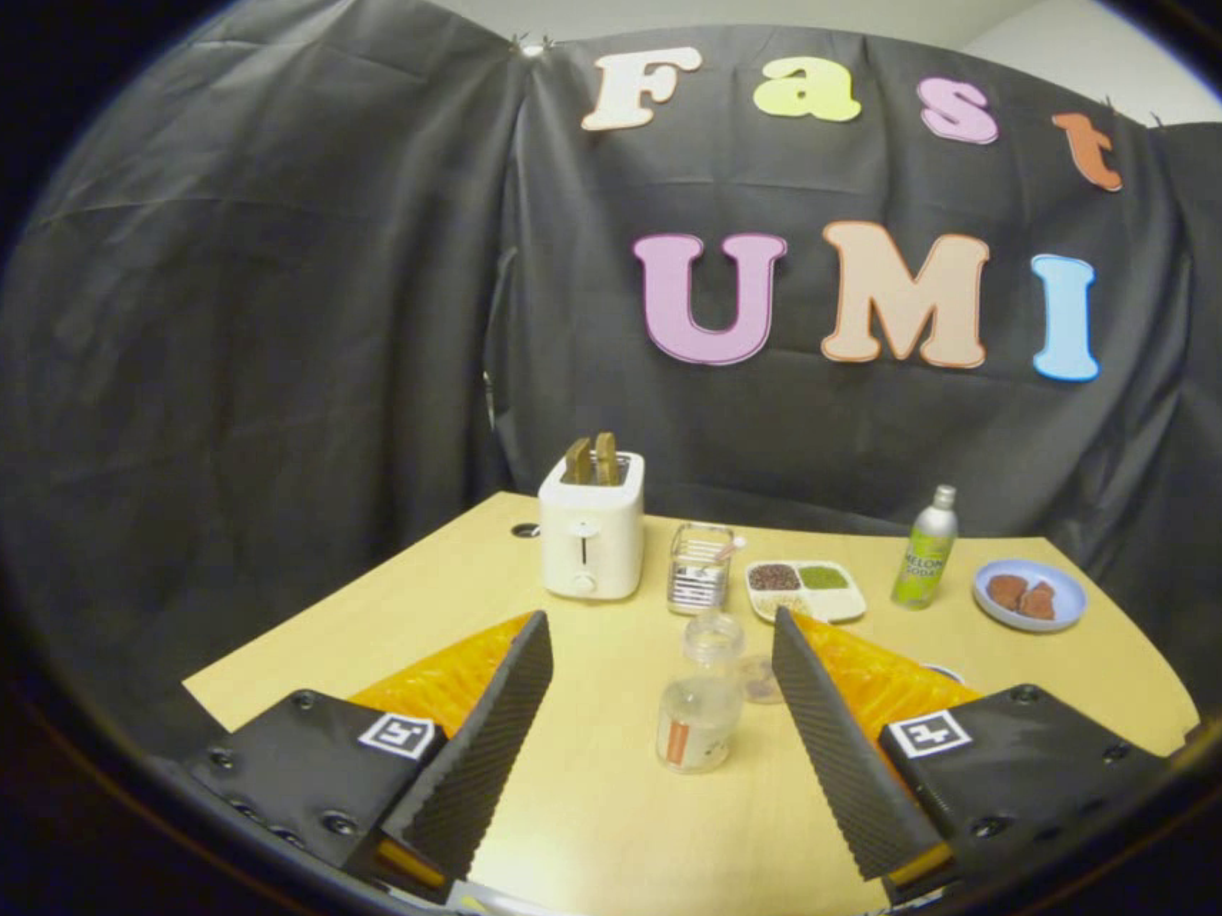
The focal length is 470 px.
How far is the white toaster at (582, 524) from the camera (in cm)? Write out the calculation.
Actual size ≈ 12.0 cm
Opposite edges: (540, 524), (641, 526)
Apparent size = √((641 - 540)² + (526 - 524)²) = 101 px
Distance from the camera = focal length · actual size / apparent size = 470 · 12.0 / 101 = 55.8 cm
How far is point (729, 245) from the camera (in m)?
0.865
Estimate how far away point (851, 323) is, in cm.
84.9
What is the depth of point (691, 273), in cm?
89.6
